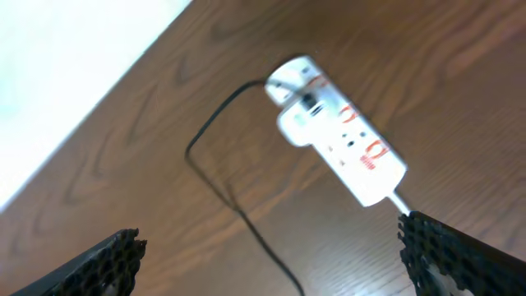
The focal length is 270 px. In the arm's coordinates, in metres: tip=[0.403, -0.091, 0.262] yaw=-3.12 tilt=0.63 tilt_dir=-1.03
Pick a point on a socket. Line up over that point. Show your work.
Socket: pixel (341, 141)
Where the gripper would land: (332, 195)
Gap right in the image: about 0.014 m
Gap up in the image: about 0.068 m
Image right, in the arm's axes = (cos(yaw), sin(yaw)) = (cos(-3.12), sin(-3.12)) = (-1.000, -0.022)
Image up, in the arm's axes = (-sin(yaw), cos(yaw)) = (0.022, -1.000)
Move = gap right * image right + gap up * image up = 0.014 * (-1.000, -0.022) + 0.068 * (0.022, -1.000) = (-0.013, -0.068) m
New position = tip + move = (0.403, -0.091) + (-0.013, -0.068) = (0.390, -0.159) m
Length of the move = sqrt((-0.013)^2 + (-0.068)^2) = 0.069 m
Lined up before moving (within 0.02 m)? 0.069 >= 0.02, so no
